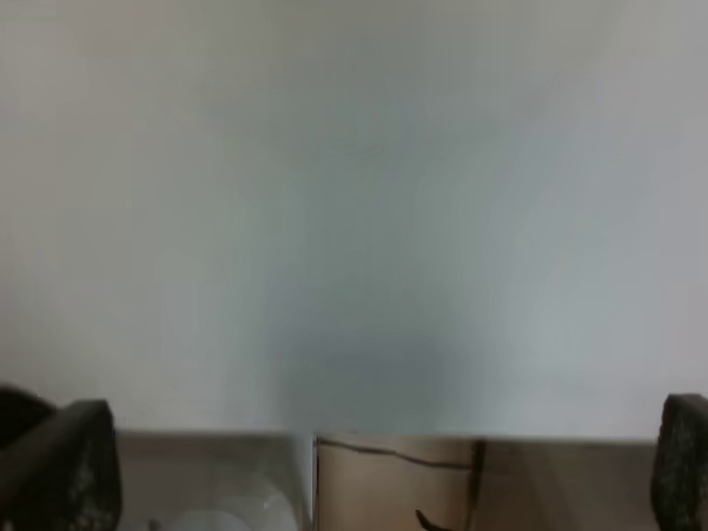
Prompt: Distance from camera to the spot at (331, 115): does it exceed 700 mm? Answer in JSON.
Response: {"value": false}

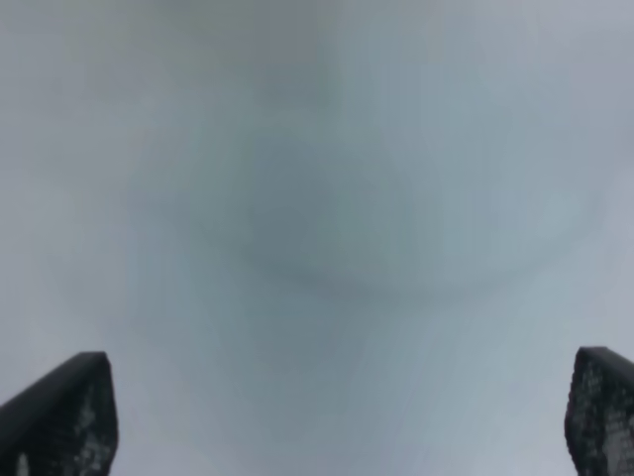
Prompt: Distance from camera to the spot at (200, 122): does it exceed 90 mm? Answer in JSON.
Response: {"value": true}

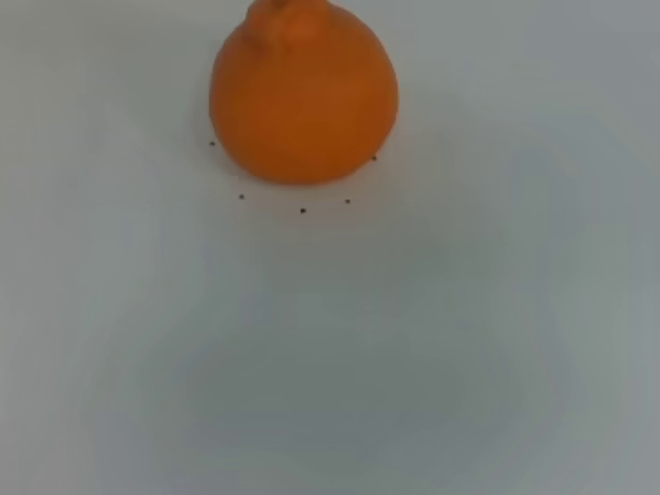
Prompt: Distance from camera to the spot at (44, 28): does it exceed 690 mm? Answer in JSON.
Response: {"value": false}

